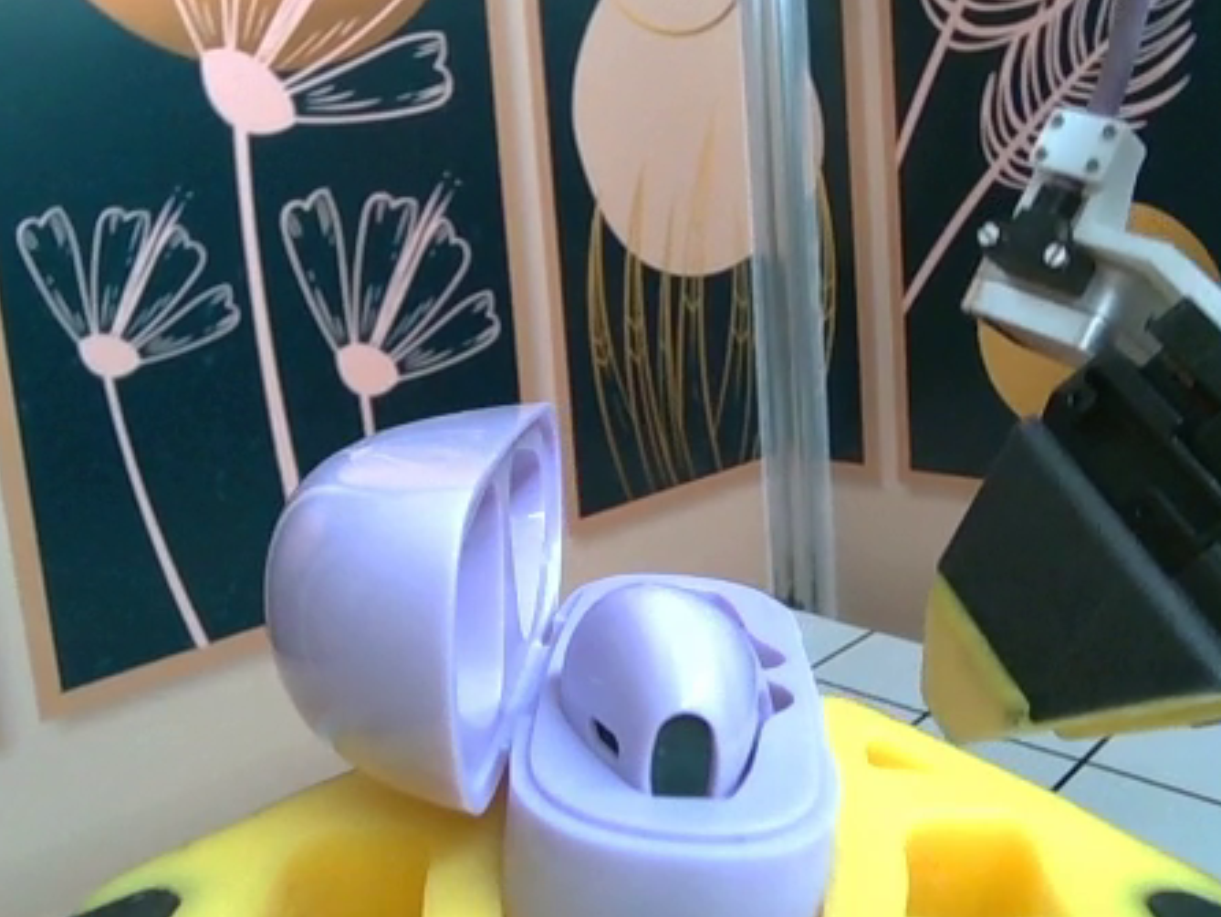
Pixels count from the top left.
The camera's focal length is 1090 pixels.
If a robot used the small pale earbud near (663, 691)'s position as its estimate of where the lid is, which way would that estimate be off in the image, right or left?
right
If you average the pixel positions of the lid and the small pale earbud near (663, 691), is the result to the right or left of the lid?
right
